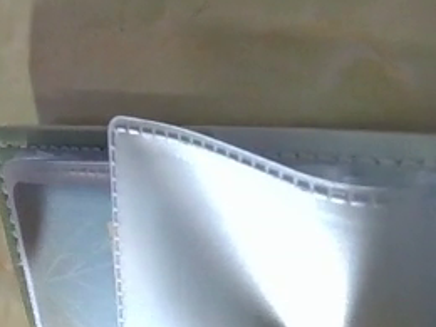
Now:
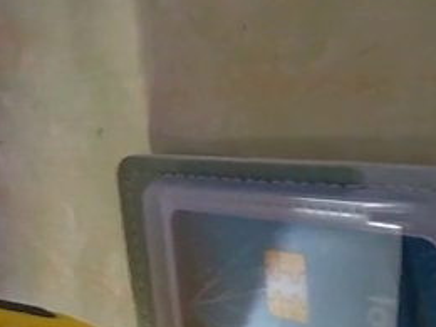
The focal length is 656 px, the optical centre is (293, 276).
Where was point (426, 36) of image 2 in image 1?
out of view
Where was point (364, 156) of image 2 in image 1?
[206, 120]
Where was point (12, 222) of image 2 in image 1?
out of view
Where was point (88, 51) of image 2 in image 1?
out of view
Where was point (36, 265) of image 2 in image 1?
out of view
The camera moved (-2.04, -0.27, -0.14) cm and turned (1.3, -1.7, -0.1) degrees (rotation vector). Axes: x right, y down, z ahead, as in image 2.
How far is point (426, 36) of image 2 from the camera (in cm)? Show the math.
Match in image 1: out of view, so can't triangulate
Estimated depth ≈ 8.5 cm
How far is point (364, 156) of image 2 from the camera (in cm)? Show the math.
Match in image 1: (206, 120)
Lens distortion: small
Corrected for the turn = (206, 120) rotated by (-1.3, 1.7, 0.1) degrees = (226, 136)
Parallax in x = 226 - 364 = -138 px
Pixels from centre = 226 - 293 = -67 px
Depth = (focal length * move right - pixels from centre * move ahead) / parallax = (656 * (-2.04) - (-67) * (-0.14)) / (-138) = (-1338.24 - 9.38) / (-138) = -1347.62 / (-138) = 9.8 cm
